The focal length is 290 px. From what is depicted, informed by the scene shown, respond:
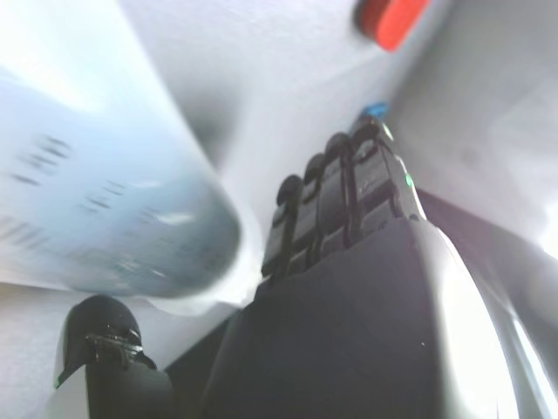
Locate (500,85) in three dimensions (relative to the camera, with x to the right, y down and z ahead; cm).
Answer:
(24.3, -16.5, 34.2)

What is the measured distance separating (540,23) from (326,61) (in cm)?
25.9

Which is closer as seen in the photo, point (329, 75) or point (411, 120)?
point (329, 75)

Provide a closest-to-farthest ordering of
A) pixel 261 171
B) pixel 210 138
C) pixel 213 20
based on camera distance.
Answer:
pixel 213 20 < pixel 210 138 < pixel 261 171

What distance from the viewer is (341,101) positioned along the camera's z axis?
26.2 centimetres

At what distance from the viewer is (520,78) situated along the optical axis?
324 mm

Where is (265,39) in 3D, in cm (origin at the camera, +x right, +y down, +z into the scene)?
(-1.7, -9.6, 14.9)

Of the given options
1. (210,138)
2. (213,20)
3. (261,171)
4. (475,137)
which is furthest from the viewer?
(475,137)

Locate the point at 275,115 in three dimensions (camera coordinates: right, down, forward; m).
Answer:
(-0.016, -0.077, 0.206)

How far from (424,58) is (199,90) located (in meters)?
0.30

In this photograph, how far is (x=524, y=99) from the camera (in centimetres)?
33.7

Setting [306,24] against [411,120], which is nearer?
[306,24]

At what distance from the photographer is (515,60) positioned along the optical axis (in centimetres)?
31.5

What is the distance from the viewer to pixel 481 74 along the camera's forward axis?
1.134 feet

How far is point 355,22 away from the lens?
190 mm

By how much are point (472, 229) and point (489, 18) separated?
1.077 feet

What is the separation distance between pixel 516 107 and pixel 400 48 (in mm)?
191

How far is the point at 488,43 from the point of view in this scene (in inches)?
12.55

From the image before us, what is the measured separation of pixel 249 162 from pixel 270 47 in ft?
0.29

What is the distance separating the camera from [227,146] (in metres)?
0.19

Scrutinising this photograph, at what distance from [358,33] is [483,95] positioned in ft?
0.82

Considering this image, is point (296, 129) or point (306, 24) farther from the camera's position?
point (296, 129)

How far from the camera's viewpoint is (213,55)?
135 mm
